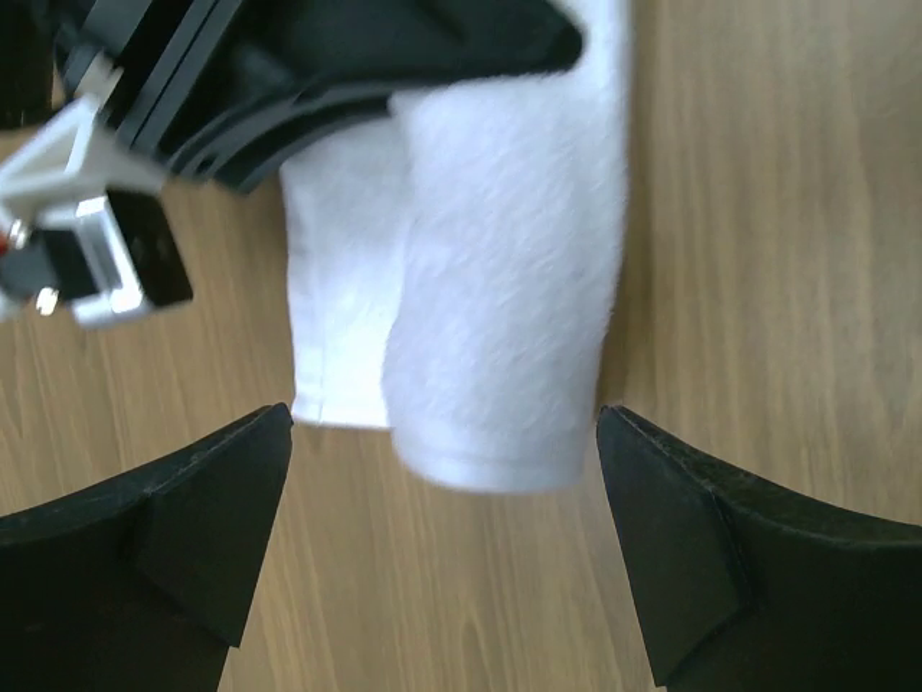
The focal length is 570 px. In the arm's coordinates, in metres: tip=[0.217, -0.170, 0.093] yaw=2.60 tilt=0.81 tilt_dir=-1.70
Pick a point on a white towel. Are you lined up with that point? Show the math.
White towel: at (455, 224)
Where the gripper would land if lowered vertically: (482, 391)
Gap right in the image ≈ -0.010 m
Gap up in the image ≈ 0.051 m
Image right, in the arm's axes = (cos(yaw), sin(yaw)) = (cos(2.60), sin(2.60)) = (-0.857, 0.516)
Image up, in the arm's axes = (-sin(yaw), cos(yaw)) = (-0.516, -0.857)
Move = gap right × image right + gap up × image up = -0.010 × (-0.857, 0.516) + 0.051 × (-0.516, -0.857) = (-0.018, -0.049) m
Goal = tip + move = (0.217, -0.170) + (-0.018, -0.049) = (0.199, -0.219) m
Length of the move = √((-0.018)² + (-0.049)²) = 0.052 m
Lined up (within 0.02 m)? 0.052 ≥ 0.02, so no
